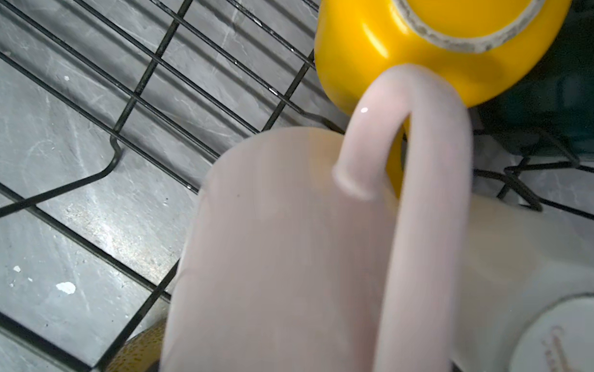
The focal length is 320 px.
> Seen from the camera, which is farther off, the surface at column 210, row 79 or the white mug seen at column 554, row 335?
surface at column 210, row 79
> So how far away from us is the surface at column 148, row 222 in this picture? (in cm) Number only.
22.7
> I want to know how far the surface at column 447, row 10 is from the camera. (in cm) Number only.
9.8
